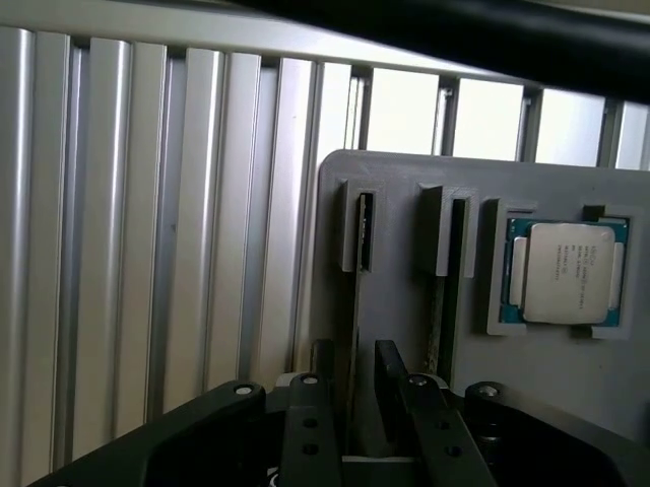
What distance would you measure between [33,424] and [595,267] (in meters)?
0.257

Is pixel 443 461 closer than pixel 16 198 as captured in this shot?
Yes

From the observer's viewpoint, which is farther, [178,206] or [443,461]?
[178,206]

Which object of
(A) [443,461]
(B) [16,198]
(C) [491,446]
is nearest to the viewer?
(A) [443,461]

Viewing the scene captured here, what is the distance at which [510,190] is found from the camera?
0.178 meters

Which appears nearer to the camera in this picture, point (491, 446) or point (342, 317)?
point (491, 446)

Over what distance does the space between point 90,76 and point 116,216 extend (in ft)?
0.201

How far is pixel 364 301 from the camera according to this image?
0.582 ft

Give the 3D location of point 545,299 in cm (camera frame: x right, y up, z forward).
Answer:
(9.3, -2.2, 16.6)

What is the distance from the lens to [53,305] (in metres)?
0.177

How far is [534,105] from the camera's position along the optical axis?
0.184 m

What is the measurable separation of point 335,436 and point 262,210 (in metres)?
0.116

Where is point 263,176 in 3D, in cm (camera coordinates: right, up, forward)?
(-2.7, 3.2, 17.9)

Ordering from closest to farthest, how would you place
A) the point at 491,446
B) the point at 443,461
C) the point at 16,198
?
the point at 443,461 < the point at 491,446 < the point at 16,198

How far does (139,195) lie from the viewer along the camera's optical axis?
0.577 ft

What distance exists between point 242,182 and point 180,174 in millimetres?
28

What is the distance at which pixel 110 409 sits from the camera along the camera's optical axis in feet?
0.596

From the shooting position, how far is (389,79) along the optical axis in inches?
7.00

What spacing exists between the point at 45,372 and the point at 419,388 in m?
0.168

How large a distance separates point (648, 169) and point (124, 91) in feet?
0.802

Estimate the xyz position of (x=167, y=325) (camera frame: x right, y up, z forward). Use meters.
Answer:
(-0.072, -0.035, 0.182)

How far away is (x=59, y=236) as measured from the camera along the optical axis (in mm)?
175

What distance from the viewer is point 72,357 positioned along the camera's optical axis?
0.180 m
